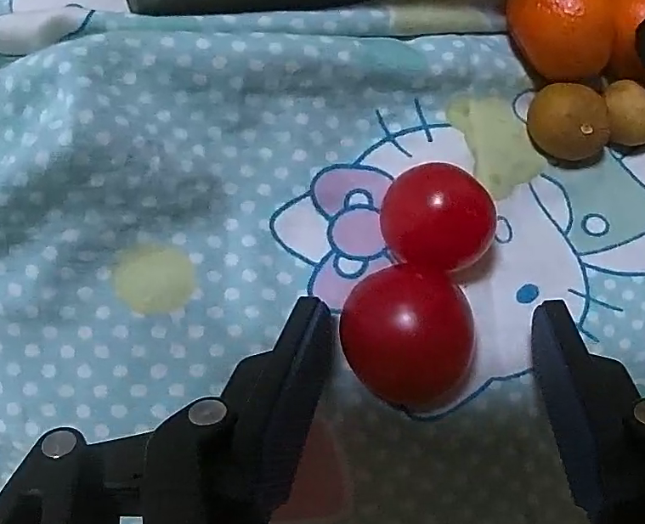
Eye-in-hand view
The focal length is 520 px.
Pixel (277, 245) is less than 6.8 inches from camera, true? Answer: Yes.
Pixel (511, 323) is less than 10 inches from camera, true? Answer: Yes.
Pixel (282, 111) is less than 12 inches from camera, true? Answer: Yes.
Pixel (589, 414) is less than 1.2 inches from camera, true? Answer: No.
